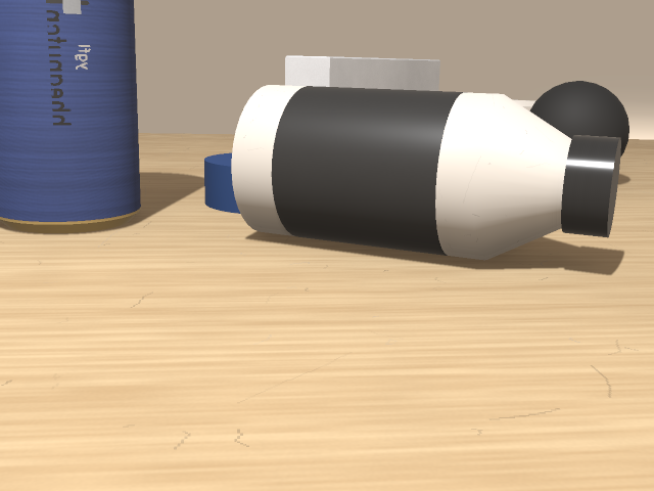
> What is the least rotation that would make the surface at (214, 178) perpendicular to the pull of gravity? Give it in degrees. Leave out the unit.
90
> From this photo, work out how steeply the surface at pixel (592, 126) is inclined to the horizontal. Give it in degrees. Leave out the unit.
78
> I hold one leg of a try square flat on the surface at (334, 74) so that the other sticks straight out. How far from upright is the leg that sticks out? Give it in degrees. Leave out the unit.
90
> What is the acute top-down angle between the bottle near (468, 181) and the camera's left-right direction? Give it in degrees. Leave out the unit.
24
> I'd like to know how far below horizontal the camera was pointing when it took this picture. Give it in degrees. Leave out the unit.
14
